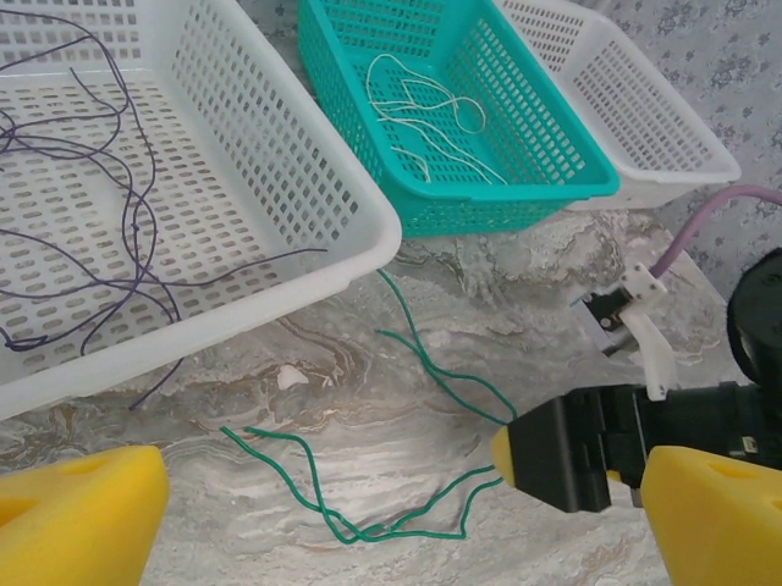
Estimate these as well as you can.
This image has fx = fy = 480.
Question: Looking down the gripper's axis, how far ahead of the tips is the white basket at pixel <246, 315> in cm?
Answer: About 14cm.

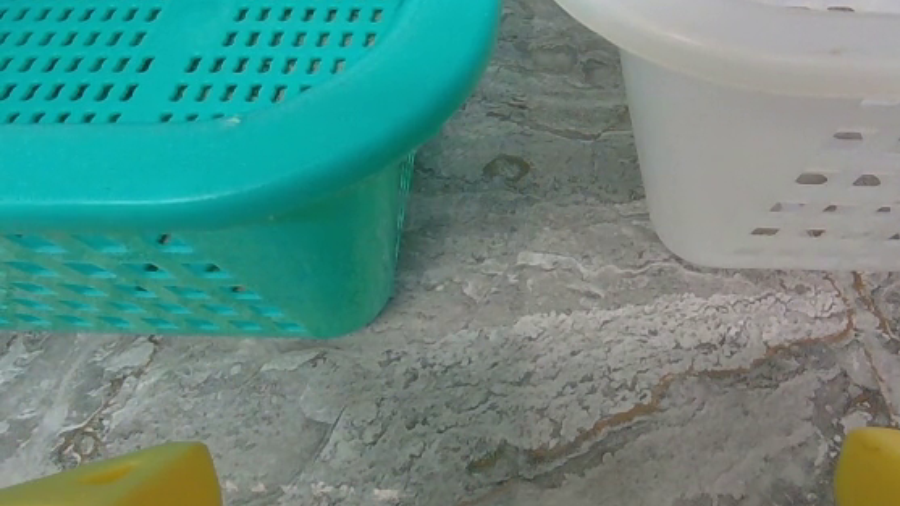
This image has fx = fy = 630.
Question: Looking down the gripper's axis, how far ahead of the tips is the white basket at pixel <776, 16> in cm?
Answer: About 1cm.

